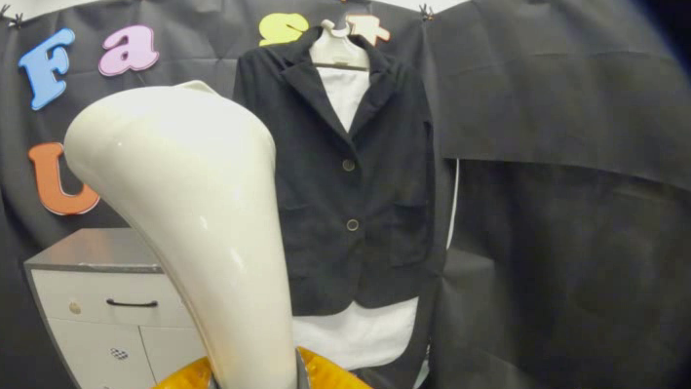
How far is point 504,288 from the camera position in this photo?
0.794m

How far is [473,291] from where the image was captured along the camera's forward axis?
0.905m

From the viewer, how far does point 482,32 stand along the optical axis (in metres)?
0.685

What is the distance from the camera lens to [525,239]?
72.9 cm

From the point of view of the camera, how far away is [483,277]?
0.877 m

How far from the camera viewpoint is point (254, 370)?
0.088 metres

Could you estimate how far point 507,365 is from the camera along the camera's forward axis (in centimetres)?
69.8

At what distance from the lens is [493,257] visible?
2.792 feet

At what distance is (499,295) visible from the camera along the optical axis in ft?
2.641
